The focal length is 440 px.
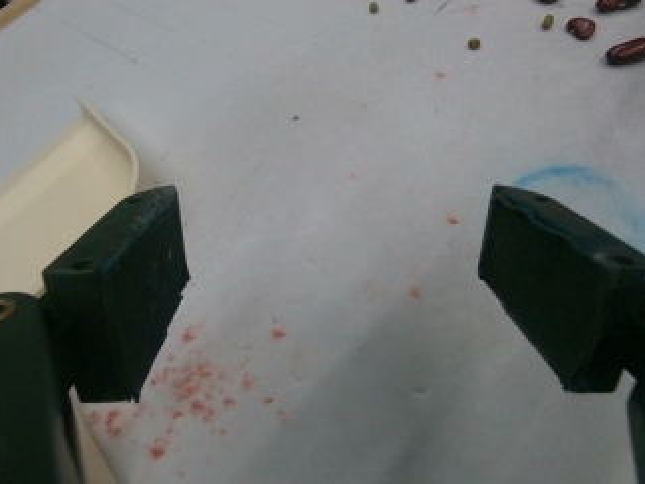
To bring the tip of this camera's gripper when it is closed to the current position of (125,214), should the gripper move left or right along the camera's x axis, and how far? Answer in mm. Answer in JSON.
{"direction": "left", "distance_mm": 45}

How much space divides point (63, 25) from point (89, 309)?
12.05 inches

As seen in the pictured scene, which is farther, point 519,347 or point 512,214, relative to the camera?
point 519,347

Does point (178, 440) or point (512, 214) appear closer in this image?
point (512, 214)

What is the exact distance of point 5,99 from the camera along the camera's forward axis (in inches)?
10.34

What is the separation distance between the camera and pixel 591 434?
0.110 m

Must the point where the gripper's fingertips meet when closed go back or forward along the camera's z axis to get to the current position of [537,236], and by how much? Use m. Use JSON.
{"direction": "back", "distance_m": 0.017}

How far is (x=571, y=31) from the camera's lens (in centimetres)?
17.7

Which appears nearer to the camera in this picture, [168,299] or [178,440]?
[168,299]

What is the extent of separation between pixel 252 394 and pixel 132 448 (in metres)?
0.042

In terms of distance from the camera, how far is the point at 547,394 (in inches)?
4.59

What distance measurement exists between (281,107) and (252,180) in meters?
0.041

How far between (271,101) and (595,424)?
0.170 m

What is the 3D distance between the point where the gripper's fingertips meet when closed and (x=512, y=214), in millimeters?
42

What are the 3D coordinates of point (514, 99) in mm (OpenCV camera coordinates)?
(73, -54, 168)

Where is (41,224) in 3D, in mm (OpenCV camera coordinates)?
(-129, -8, 195)

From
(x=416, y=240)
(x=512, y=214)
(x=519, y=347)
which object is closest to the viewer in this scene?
(x=512, y=214)

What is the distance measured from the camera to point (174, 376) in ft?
0.472

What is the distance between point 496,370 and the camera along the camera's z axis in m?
0.122

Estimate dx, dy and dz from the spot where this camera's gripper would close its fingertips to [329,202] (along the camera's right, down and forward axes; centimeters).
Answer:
(0.1, -1.0, 5.7)

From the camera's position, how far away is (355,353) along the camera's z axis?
13.4 cm

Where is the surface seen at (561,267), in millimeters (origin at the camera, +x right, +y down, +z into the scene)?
(46, 5, 84)

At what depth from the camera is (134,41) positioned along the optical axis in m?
0.259

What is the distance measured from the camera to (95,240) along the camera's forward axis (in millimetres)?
83

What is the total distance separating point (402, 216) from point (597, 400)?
7.7 centimetres

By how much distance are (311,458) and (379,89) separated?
145 millimetres

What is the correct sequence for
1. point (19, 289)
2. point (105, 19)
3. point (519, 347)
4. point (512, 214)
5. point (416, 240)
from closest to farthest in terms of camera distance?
point (512, 214) → point (519, 347) → point (416, 240) → point (19, 289) → point (105, 19)
